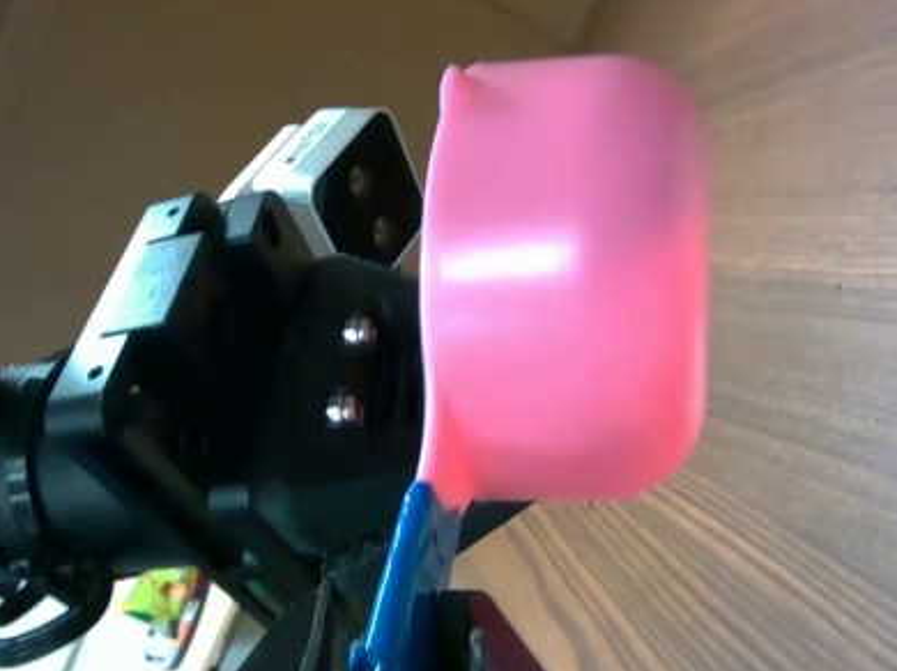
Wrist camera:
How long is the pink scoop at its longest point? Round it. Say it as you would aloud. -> seven centimetres
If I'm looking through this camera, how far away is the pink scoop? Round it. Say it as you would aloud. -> ten centimetres
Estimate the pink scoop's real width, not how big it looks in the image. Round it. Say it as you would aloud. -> four centimetres
